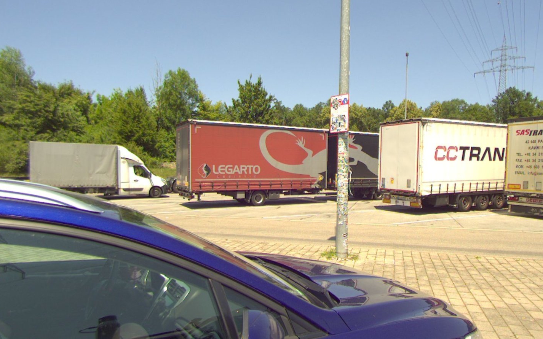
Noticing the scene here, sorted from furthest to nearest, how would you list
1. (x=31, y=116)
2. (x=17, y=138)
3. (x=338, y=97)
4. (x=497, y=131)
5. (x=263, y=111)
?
(x=263, y=111) → (x=31, y=116) → (x=17, y=138) → (x=497, y=131) → (x=338, y=97)

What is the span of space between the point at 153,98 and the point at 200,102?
387 inches

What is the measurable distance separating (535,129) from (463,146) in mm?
2838

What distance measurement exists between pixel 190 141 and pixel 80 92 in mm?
37519

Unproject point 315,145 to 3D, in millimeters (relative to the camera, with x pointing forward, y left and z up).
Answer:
(20713, -2428, 1261)

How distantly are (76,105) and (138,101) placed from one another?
1152 cm

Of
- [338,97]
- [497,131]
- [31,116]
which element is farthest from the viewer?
[31,116]

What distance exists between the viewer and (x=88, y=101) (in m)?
48.4

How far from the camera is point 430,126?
15727 mm

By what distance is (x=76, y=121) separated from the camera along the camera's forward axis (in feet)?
128

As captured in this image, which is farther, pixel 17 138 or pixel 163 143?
pixel 163 143

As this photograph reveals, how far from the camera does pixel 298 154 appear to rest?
2025 cm

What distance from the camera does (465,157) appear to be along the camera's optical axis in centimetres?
1686

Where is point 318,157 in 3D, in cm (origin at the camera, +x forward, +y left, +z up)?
(2079, -265, 62)

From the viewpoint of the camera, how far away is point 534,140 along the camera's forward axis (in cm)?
1468

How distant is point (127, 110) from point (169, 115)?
15.1ft

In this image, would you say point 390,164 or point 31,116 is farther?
point 31,116

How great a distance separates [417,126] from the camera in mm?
15525

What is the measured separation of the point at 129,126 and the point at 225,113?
39.5ft

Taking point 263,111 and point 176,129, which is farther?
point 263,111

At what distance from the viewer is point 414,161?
1531cm

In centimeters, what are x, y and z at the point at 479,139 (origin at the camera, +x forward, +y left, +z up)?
(1730, -986, 138)

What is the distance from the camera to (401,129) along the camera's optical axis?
16.3 metres
